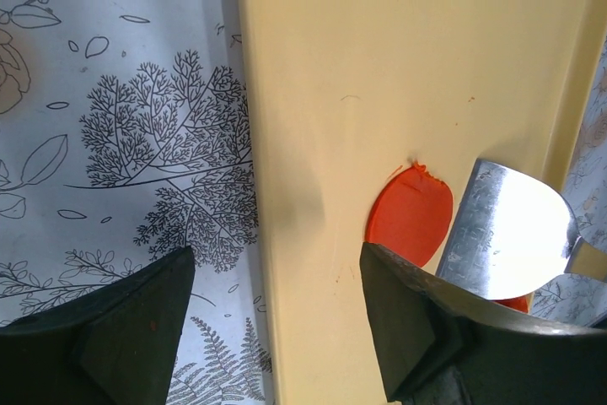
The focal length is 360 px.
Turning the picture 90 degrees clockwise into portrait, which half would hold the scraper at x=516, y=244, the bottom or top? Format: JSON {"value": "bottom"}
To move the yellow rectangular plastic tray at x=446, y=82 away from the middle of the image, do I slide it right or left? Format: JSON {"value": "right"}
